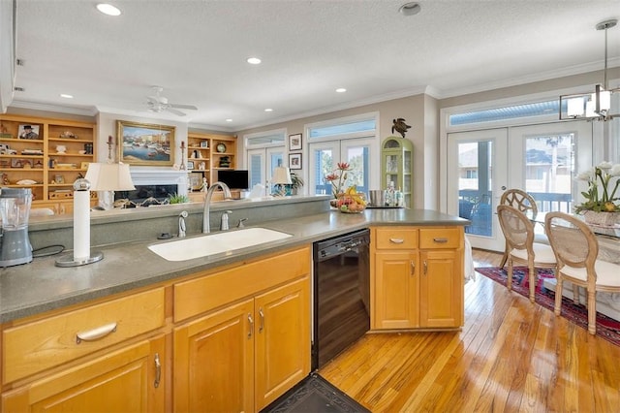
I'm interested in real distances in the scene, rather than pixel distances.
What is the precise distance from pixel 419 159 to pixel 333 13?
2907mm

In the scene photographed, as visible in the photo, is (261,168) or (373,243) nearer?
(373,243)

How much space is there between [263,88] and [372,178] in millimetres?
2419

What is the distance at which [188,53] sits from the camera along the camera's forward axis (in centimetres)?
338

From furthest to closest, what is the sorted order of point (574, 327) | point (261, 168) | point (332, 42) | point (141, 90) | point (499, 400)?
point (261, 168) → point (141, 90) → point (332, 42) → point (574, 327) → point (499, 400)

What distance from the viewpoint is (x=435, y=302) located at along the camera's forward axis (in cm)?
235

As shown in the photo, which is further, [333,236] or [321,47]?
[321,47]

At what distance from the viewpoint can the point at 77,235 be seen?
1.24 m

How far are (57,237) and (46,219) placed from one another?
11 centimetres

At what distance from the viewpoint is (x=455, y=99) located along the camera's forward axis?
16.3 ft

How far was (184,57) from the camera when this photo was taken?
3488 millimetres

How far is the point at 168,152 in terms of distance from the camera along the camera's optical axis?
23.0 ft

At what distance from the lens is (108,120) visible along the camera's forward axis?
241 inches

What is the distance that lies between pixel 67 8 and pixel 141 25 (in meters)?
0.53

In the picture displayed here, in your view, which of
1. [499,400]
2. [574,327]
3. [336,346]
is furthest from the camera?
[574,327]

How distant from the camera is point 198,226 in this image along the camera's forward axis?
1.98 metres

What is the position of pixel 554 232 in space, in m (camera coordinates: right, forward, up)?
(2.11, 2.61, -0.22)

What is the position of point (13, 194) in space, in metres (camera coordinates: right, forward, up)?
(-1.18, 1.21, 0.05)

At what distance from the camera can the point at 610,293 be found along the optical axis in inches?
103

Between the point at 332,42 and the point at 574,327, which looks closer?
the point at 574,327

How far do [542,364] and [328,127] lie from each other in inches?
203

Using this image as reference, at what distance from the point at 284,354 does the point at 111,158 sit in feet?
20.5

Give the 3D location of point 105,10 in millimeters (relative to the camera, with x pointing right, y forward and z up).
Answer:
(-1684, 2488, 1612)
